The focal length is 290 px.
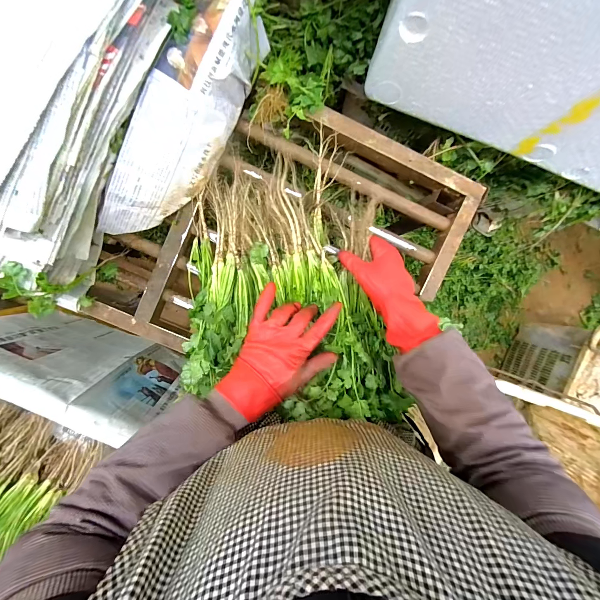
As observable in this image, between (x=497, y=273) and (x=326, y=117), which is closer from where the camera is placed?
(x=326, y=117)

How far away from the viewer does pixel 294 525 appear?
16.3 centimetres

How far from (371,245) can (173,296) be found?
319mm

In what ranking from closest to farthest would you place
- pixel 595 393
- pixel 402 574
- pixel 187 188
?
pixel 402 574 → pixel 187 188 → pixel 595 393

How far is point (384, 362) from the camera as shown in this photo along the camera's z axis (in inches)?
16.70

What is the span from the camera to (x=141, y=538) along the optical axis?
7.25 inches

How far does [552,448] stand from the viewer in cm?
81.9

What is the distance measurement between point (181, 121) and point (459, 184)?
16.48 inches

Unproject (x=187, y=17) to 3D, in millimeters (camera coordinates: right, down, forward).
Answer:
(-123, -310, 313)

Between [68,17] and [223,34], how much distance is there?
148mm

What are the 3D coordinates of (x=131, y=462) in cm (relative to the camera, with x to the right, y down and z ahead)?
(-16.8, 16.2, 28.4)

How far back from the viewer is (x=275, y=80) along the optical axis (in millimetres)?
383

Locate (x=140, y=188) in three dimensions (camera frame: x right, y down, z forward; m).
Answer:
(-0.216, -0.150, 0.385)

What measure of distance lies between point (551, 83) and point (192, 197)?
485mm

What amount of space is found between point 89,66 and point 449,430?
1.742 feet

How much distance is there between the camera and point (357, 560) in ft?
0.45

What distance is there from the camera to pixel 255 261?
397mm

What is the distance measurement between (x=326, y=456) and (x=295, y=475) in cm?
2.6

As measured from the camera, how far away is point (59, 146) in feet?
0.96

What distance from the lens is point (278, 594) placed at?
0.13 meters

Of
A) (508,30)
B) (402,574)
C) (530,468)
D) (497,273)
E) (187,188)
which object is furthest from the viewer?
(497,273)

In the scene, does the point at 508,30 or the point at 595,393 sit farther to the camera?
the point at 595,393

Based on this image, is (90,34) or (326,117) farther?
(326,117)
